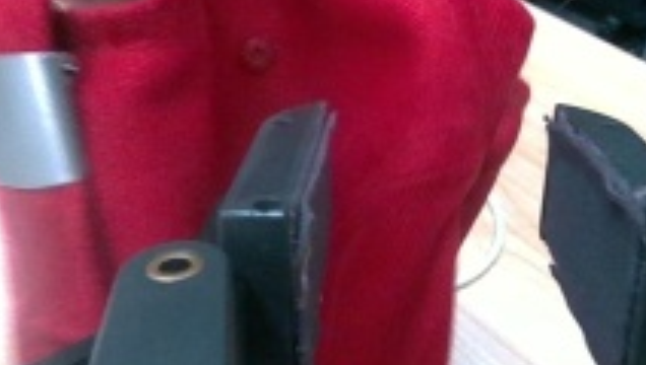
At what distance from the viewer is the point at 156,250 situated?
74 millimetres

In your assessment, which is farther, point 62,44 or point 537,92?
point 537,92

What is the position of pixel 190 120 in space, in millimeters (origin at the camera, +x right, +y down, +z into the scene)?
(-26, -13, 134)

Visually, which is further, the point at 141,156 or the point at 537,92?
the point at 537,92

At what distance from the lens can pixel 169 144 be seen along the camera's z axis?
0.434 feet

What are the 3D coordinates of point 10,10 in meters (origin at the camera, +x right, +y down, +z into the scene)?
(-0.056, -0.031, 0.122)

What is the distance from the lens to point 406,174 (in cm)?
14.0

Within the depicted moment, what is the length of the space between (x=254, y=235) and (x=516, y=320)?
370 mm

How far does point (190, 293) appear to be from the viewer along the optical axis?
67 mm

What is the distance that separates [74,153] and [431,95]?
0.233 ft

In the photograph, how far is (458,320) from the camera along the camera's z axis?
0.413 meters

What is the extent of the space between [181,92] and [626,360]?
0.091 metres

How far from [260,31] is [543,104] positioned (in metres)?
0.481

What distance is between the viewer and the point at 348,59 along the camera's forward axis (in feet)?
0.469

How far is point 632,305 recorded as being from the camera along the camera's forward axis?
3.01 inches

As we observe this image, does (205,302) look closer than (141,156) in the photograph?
Yes

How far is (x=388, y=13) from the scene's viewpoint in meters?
0.136
